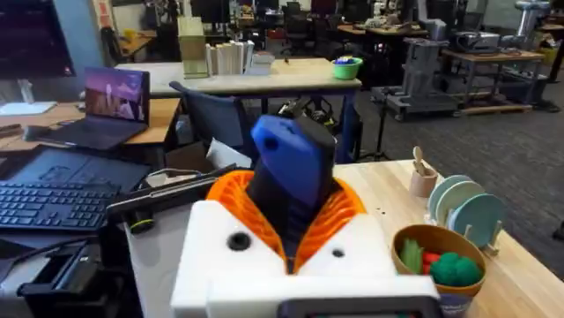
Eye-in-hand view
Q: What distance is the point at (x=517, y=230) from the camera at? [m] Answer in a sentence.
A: It's 2.06 m away.
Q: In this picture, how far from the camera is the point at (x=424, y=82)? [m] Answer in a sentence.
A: The camera is 4.11 m from the point at (x=424, y=82).
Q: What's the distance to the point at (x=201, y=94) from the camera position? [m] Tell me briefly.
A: About 1.42 m.
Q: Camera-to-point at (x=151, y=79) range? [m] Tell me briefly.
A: About 2.29 m from the camera.
